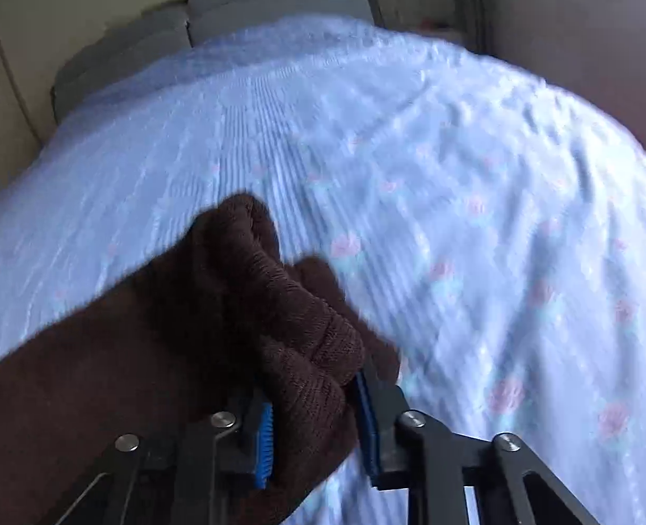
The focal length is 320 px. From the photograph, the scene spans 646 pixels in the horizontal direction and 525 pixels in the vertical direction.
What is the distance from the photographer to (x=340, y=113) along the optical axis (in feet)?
1.281

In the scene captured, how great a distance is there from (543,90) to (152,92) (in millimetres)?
1129

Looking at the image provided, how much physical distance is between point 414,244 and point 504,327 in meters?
0.084

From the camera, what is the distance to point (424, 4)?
1.464 meters

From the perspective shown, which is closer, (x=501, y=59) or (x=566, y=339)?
(x=566, y=339)

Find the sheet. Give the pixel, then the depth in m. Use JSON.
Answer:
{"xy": [470, 205], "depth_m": 0.232}

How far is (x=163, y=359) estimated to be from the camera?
0.156 metres

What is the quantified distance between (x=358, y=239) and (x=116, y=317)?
0.173 metres

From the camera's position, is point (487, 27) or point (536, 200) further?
point (487, 27)

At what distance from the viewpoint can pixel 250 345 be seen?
10.9cm

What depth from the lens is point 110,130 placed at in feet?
2.078

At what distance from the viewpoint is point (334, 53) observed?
2.310ft

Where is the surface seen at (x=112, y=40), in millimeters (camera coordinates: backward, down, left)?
(-1155, -1217, 1127)

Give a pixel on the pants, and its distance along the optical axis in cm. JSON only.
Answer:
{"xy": [281, 310], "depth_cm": 10.8}

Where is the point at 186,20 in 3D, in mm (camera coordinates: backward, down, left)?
(-1198, -1245, 687)

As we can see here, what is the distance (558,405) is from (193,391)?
0.616 feet

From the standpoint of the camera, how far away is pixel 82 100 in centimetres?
113.3

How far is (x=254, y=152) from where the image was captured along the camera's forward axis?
0.352m

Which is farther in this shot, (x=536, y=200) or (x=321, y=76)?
(x=321, y=76)
